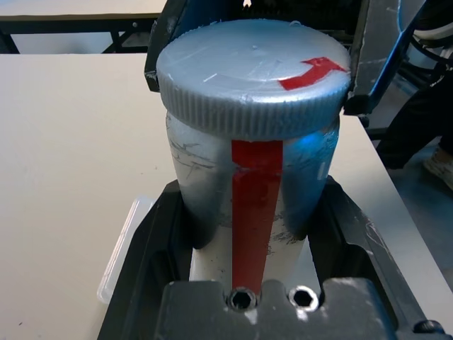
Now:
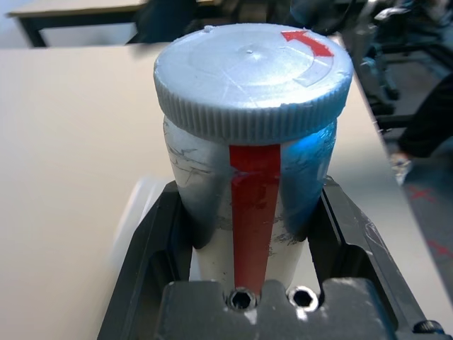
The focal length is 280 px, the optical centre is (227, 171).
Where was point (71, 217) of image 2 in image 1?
[38, 241]
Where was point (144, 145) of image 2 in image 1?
[122, 159]
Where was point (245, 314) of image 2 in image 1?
on the gripper
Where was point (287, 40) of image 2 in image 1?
moved
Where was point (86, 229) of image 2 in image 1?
[56, 256]
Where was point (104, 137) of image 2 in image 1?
[78, 151]
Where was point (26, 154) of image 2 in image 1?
out of view
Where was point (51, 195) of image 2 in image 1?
[15, 217]
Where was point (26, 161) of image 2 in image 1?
out of view
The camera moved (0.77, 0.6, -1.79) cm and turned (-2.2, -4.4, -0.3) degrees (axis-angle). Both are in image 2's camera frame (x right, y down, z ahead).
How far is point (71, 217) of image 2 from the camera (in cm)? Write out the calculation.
Same point in image 1: (38, 241)
Lens distortion: small
Corrected for the turn = (38, 241) rotated by (2.2, 4.4, 0.3) degrees = (69, 226)
Shift in y = 226 - 217 = 9 px, too small to triangulate
Depth by eye: about 27.7 cm
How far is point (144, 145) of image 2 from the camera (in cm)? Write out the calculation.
Same point in image 1: (122, 159)
Lens distortion: small
Corrected for the turn = (122, 159) rotated by (2.2, 4.4, 0.3) degrees = (146, 148)
Shift in y = 148 - 145 = 3 px, too small to triangulate
Depth by eye: about 36.3 cm
